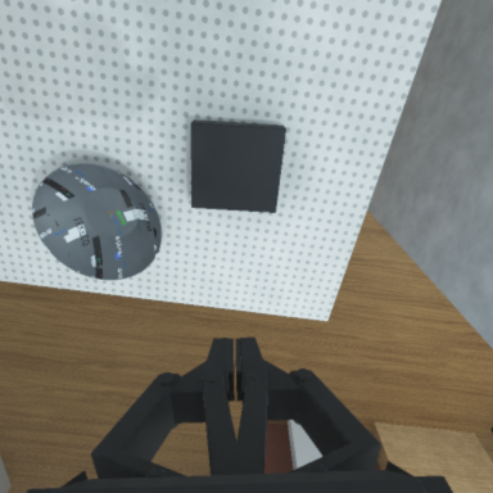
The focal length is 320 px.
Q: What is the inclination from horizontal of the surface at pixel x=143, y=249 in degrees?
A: 46 deg
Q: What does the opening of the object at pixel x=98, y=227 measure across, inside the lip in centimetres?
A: 17.2 centimeters
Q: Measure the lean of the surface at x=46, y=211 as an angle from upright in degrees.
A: 41 deg
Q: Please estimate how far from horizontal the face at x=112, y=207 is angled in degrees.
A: 0 deg
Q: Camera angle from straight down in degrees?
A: 28 deg
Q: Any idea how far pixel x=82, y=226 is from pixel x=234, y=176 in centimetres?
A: 24.5 centimeters
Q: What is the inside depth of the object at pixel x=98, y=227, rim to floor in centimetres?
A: 4.9 centimeters
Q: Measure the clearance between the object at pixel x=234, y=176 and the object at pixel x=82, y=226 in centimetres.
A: 4.5 centimeters
